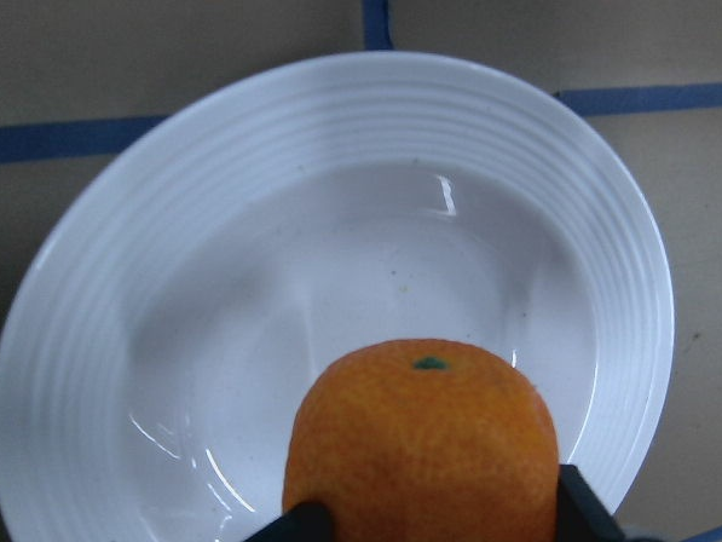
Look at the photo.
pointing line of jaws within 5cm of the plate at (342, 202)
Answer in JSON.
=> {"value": false}
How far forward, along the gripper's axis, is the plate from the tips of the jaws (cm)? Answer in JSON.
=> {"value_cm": 1.2}
